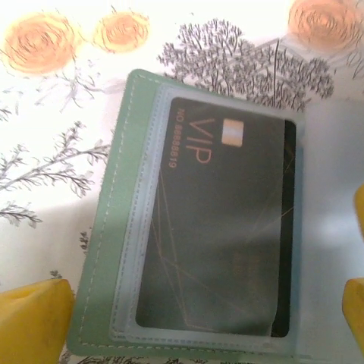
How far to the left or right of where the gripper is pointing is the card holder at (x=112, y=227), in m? left: 0.037 metres
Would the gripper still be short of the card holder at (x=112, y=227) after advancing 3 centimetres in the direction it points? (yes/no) no
